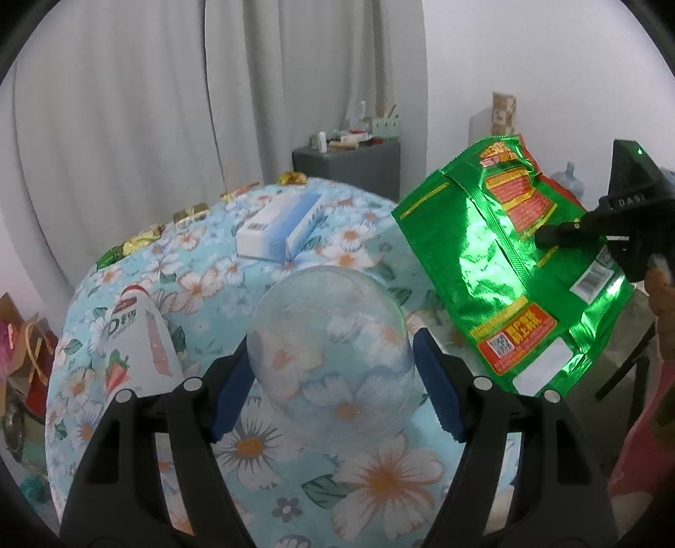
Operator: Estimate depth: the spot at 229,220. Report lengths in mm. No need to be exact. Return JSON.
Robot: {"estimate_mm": 377}
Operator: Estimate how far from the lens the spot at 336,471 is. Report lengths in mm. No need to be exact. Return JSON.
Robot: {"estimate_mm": 114}
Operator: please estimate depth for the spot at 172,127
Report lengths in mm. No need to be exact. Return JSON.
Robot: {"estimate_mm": 753}
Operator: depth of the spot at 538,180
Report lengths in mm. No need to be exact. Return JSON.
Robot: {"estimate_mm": 180}
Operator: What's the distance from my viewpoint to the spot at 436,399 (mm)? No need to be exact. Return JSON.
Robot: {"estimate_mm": 83}
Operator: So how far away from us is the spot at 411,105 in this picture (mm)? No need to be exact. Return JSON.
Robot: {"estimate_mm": 1270}
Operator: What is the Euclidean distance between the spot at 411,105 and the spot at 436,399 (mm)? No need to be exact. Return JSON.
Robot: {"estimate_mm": 1605}
